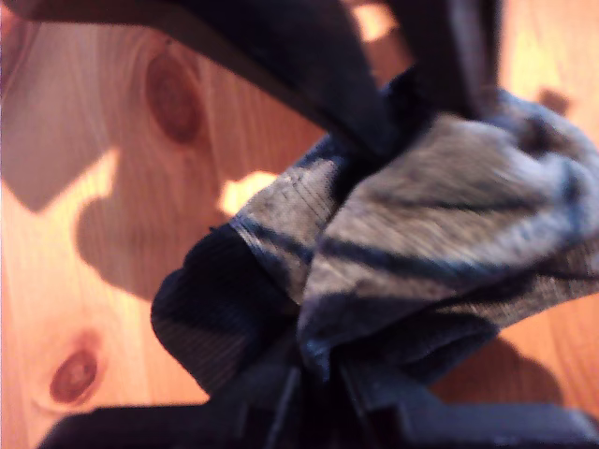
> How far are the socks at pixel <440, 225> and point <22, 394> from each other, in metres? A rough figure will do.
0.18
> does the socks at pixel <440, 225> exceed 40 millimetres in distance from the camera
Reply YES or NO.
YES
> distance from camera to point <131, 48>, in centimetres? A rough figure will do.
16
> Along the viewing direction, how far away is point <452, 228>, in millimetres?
87
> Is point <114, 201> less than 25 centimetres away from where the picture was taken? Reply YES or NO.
YES
